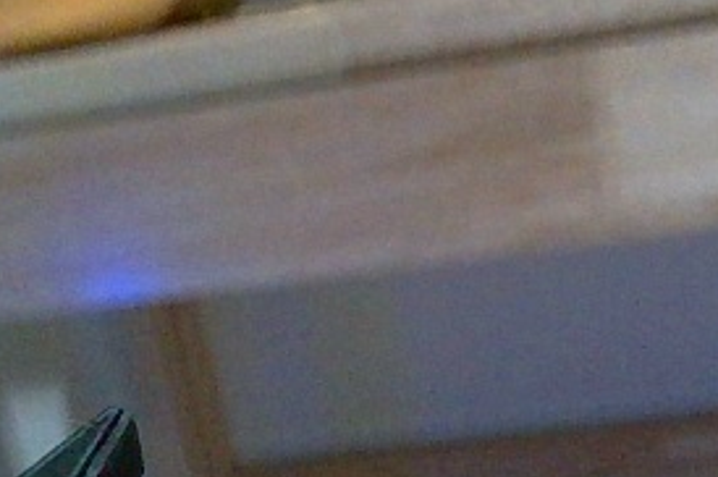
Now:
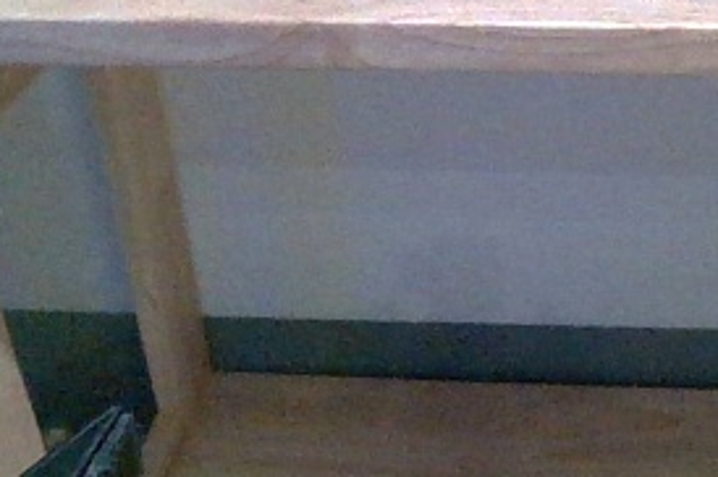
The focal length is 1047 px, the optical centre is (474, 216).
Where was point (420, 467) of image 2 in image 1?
out of view
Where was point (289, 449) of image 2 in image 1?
out of view
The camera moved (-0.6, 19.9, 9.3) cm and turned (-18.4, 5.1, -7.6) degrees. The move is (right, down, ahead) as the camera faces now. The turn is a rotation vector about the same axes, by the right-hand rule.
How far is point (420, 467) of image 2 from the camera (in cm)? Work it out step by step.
In image 1: out of view, so can't triangulate
Estimated depth ≈ 71.4 cm
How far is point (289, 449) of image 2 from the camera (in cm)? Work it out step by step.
In image 1: out of view, so can't triangulate
Estimated depth ≈ 72.9 cm
